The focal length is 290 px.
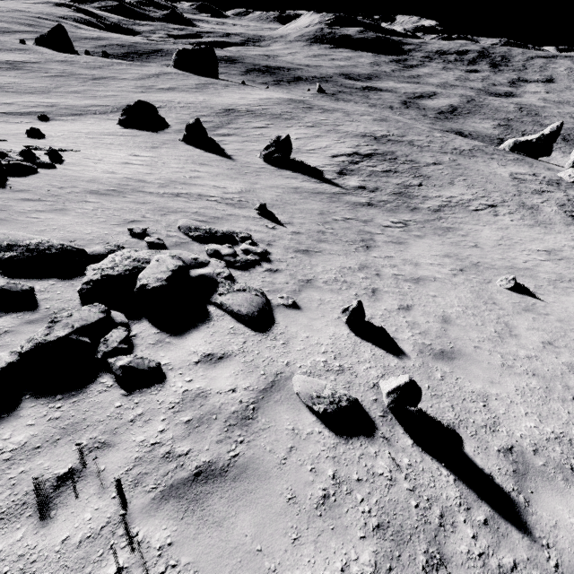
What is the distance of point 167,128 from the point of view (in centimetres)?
3241

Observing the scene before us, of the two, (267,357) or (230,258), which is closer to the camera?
(267,357)

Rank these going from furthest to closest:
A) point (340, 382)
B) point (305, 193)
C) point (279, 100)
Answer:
1. point (279, 100)
2. point (305, 193)
3. point (340, 382)

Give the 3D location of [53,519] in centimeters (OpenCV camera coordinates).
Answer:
(-228, 227, 279)

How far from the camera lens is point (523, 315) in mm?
9633

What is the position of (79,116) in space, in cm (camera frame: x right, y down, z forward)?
(-2532, -2084, 3500)

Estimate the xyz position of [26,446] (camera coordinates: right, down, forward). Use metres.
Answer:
(-2.98, 1.82, 3.28)

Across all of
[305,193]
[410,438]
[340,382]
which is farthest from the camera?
[305,193]

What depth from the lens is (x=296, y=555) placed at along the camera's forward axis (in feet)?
9.72

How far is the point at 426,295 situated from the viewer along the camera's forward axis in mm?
9617

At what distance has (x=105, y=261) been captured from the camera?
645 cm

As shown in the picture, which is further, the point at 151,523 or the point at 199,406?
the point at 199,406

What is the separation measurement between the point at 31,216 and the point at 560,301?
1862cm

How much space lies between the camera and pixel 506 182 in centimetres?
2767

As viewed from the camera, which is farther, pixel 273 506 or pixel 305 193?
pixel 305 193

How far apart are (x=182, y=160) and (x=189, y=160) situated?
0.50 meters

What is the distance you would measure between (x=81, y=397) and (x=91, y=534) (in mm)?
1695

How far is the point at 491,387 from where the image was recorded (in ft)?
20.3

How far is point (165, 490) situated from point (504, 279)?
44.5 feet

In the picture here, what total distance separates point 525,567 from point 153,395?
5134mm

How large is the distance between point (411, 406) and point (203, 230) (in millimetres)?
8062

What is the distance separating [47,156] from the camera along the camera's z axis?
50.8 ft

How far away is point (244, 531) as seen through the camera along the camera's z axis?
302cm
